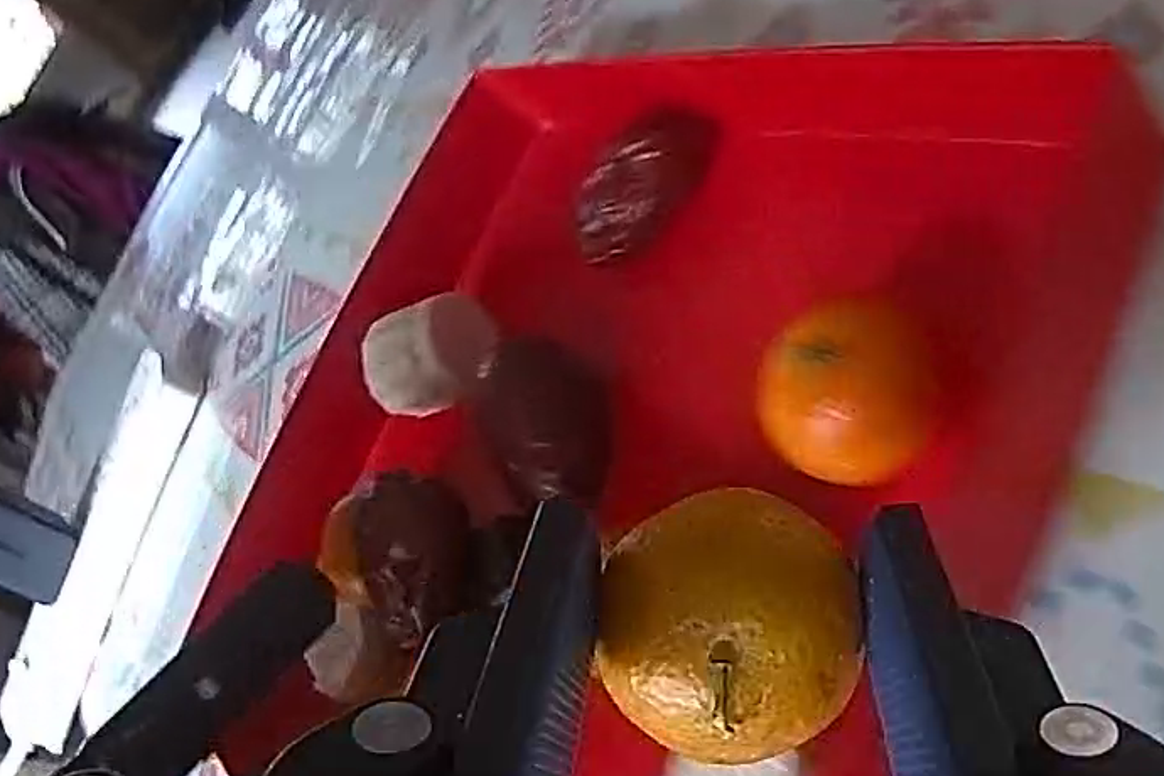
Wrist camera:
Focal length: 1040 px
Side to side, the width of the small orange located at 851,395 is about 34 millimeters.
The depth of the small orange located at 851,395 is 185 millimeters.
